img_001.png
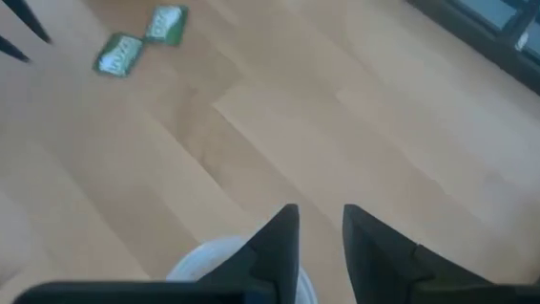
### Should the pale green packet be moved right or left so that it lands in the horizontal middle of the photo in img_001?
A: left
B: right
B: right

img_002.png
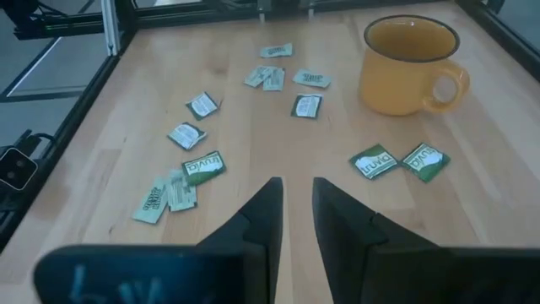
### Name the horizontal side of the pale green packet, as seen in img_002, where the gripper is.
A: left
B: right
A: left

